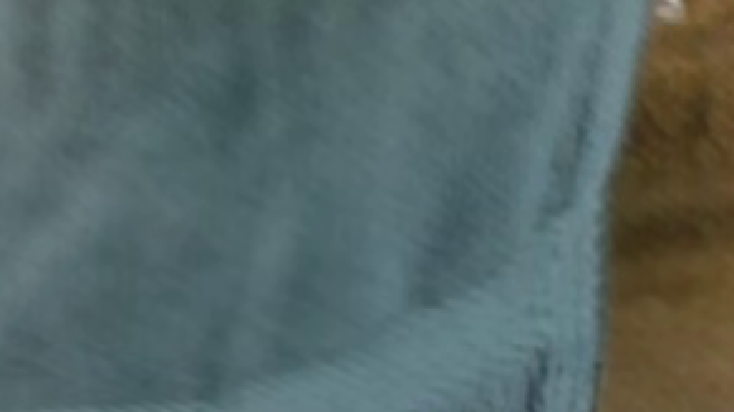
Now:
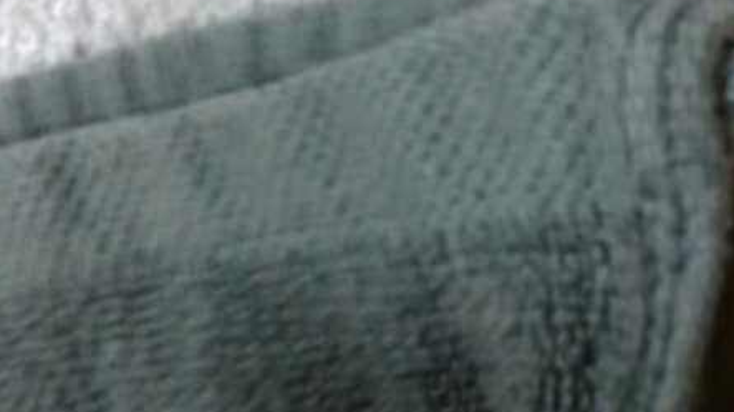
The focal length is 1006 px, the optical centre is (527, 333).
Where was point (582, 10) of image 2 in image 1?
out of view
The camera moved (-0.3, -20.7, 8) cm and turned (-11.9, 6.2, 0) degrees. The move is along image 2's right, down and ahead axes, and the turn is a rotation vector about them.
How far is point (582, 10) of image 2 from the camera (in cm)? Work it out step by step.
Same point in image 1: out of view, so can't triangulate
Depth ~ 10.4 cm
